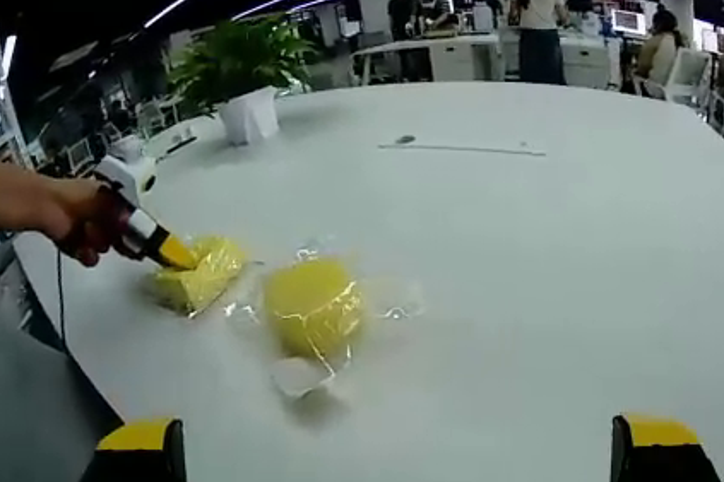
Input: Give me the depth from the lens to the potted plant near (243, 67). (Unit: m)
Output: 0.696 m.
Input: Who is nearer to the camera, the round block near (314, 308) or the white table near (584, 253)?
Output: The round block.
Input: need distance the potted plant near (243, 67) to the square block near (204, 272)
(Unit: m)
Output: 0.613 m.
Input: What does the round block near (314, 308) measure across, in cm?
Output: 7.5 cm.
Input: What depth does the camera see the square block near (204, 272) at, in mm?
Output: 337 mm.
